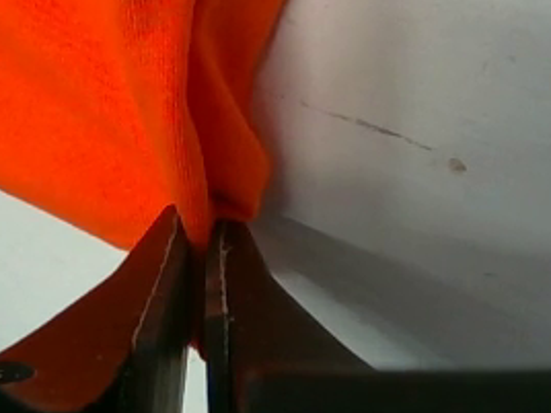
Input: Camera distance of the point at (x=336, y=62) in millimetres? Use a full sentence.
Output: The distance from the camera to the point at (x=336, y=62) is 122 mm.
Input: Need depth of the point at (x=253, y=202) from the camera. Answer in millimetres. Use a full sentence.
Output: Along the camera's viewing axis, the point at (x=253, y=202) is 139 mm out.
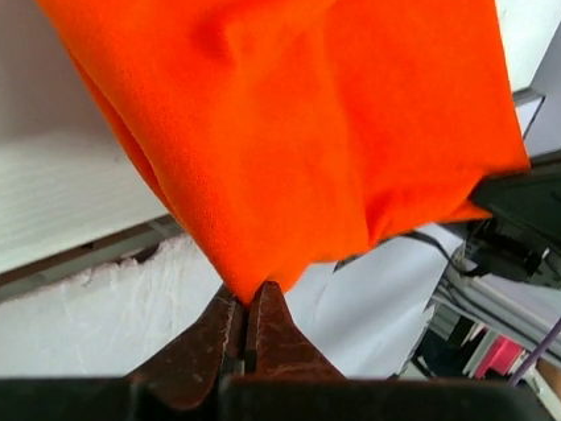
Input: Camera distance of the point at (x=45, y=165) in millimetres? Use a full sentence.
Output: The distance from the camera to the point at (x=45, y=165) is 186 mm.
Input: Need depth of the point at (x=271, y=118) from the camera. Answer in millimetres. Use a full sentence.
Output: Along the camera's viewing axis, the point at (x=271, y=118) is 175 mm out.
